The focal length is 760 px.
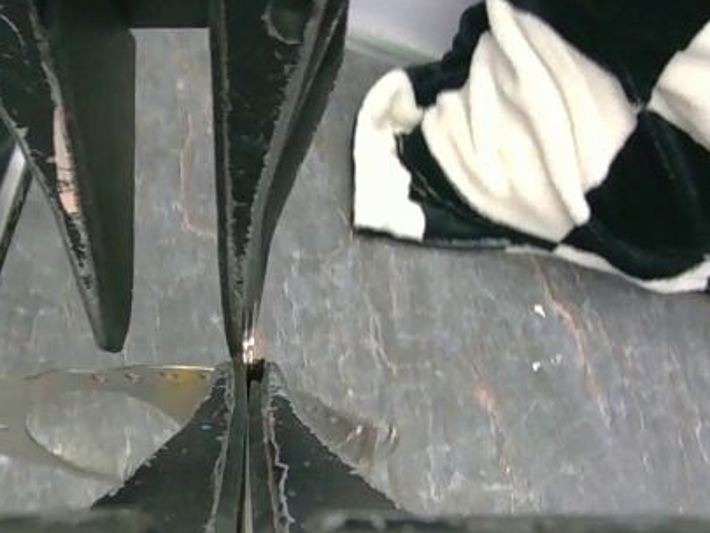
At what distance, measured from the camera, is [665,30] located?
450mm

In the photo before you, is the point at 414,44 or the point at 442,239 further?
the point at 414,44

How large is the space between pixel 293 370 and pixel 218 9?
37.4 centimetres

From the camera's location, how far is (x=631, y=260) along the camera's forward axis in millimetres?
588

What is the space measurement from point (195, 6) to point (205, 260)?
322mm

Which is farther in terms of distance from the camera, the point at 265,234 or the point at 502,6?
the point at 502,6

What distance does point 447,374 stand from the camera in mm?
535

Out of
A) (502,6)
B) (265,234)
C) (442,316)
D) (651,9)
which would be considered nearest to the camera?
(265,234)

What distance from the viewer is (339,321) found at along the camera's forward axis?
1.679 ft

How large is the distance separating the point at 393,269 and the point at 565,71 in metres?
0.170

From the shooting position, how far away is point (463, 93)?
56.4 centimetres

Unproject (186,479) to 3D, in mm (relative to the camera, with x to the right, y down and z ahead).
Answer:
(-19, 25, 85)

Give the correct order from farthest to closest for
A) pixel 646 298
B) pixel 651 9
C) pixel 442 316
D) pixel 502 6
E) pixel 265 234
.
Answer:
pixel 646 298
pixel 442 316
pixel 502 6
pixel 651 9
pixel 265 234

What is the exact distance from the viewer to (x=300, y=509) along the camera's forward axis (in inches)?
3.06

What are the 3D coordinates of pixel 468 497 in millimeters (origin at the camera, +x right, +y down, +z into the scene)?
(73, 151, 503)

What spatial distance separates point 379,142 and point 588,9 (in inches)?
6.59

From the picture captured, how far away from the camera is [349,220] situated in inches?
21.70

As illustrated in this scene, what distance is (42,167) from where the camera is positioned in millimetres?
137

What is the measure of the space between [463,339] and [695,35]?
0.235m

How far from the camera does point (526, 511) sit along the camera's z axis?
51.8cm

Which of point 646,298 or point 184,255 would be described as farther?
point 646,298

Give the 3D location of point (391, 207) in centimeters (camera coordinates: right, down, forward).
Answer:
(2.5, -4.2, 55.6)

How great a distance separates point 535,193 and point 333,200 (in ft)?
0.456
